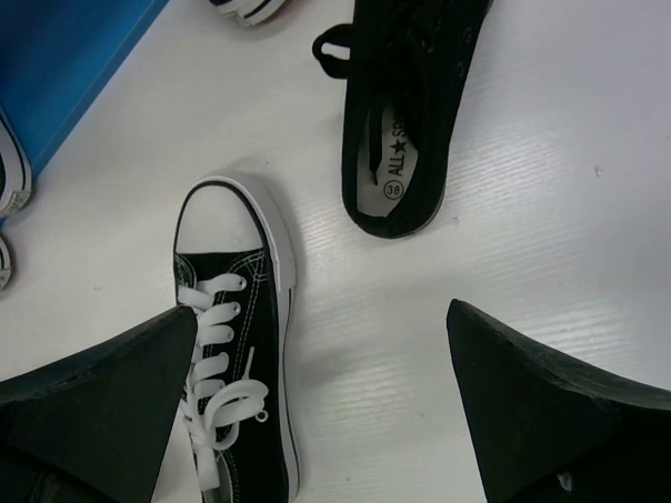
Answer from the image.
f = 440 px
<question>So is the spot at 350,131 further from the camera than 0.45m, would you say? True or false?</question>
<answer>false</answer>
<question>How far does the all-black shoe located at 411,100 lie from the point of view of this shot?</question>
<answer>24.6cm</answer>
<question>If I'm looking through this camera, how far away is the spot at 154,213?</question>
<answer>35.0cm</answer>
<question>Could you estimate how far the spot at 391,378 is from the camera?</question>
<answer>30.8cm</answer>
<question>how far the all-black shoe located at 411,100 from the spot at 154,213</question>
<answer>22.0cm</answer>
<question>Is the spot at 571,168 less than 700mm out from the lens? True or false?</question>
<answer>true</answer>
